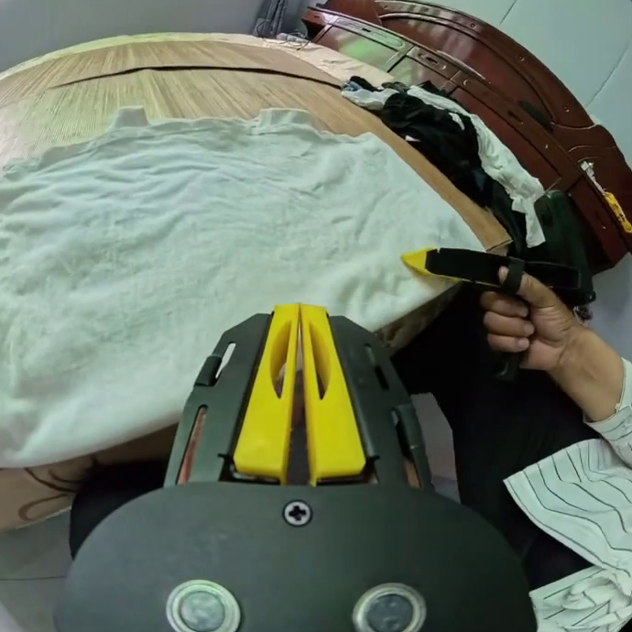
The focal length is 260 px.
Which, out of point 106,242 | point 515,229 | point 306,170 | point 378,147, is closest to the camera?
point 106,242

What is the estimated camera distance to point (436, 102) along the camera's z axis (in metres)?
1.16

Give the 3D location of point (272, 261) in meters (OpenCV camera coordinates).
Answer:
(-0.071, -0.090, 0.415)

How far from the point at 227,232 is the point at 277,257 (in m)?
0.10

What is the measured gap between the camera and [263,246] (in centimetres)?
42.3

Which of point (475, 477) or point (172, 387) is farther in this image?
point (475, 477)

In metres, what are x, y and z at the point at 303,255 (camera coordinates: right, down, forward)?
(-0.021, -0.108, 0.449)

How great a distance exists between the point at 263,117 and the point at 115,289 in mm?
741

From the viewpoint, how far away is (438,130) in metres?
1.04

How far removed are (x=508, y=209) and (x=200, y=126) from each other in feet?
4.64

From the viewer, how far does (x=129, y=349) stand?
268 millimetres

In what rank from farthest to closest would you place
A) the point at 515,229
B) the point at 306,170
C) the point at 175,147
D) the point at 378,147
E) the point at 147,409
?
the point at 515,229
the point at 378,147
the point at 306,170
the point at 175,147
the point at 147,409

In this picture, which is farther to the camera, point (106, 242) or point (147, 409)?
point (106, 242)

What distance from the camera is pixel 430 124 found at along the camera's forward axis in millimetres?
1064

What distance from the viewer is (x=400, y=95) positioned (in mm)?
1161

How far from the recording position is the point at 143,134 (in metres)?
0.44

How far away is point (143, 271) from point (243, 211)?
8.47 inches

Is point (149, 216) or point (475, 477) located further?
point (475, 477)

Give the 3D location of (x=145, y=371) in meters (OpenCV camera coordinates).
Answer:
(-0.204, 0.068, 0.264)

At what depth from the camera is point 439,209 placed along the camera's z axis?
27.84 inches

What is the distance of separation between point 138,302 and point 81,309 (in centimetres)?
8.4

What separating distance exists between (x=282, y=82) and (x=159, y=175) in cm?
115.9

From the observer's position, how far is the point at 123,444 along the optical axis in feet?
0.78
